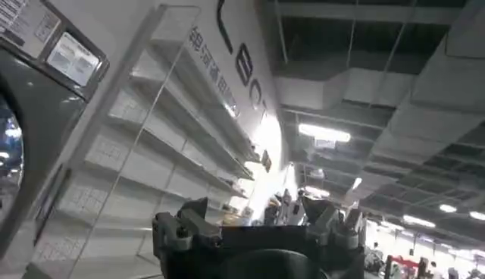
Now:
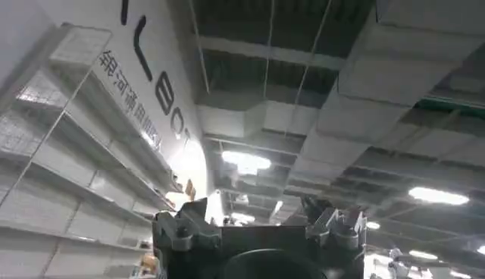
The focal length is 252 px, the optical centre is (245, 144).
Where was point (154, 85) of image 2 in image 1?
[234, 57]
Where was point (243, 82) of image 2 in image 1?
[324, 49]
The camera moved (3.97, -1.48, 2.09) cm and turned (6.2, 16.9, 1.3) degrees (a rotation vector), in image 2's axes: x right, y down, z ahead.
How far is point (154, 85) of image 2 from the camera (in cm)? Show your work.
Same point in image 1: (234, 57)
Lens distortion: small
Without the rotation = (234, 57) rotated by (-6.2, -16.9, -1.3) degrees = (156, 84)
Disparity in x = 156 - 154 = 2 px, too small to triangulate
Depth ~ 320.6 cm
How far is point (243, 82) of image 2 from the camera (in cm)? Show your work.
Same point in image 1: (324, 49)
Lens distortion: small
Without the rotation = (324, 49) rotated by (-6.2, -16.9, -1.3) degrees = (244, 82)
Disparity in x = 244 - 243 = 1 px, too small to triangulate
Depth ~ 516.2 cm
